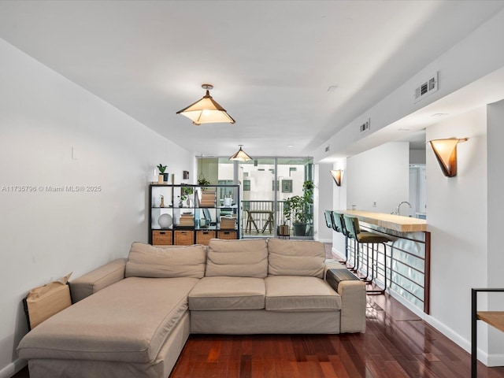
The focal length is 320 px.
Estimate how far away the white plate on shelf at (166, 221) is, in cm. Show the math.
Opposite edges: (165, 213), (165, 228)
True size ≈ 26.6 cm
Apparent size = 228 − 213 = 15 px
Depth = focal length × true size ÷ apparent size = 320 × 26.6 ÷ 15 = 567.5 cm
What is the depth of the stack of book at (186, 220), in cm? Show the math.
Opposite edges: (179, 219), (194, 219)
True size ≈ 25.9 cm
Apparent size = 194 − 179 = 15 px
Depth = focal length × true size ÷ apparent size = 320 × 25.9 ÷ 15 = 552.5 cm
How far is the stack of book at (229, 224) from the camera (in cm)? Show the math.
Opposite edges: (219, 223), (236, 223)
True size ≈ 27.4 cm
Apparent size = 236 − 219 = 17 px
Depth = focal length × true size ÷ apparent size = 320 × 27.4 ÷ 17 = 515.8 cm
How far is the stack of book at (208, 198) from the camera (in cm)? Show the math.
Opposite edges: (207, 189), (207, 207)
True size ≈ 30.7 cm
Apparent size = 207 − 189 = 18 px
Depth = focal length × true size ÷ apparent size = 320 × 30.7 ÷ 18 = 545.8 cm
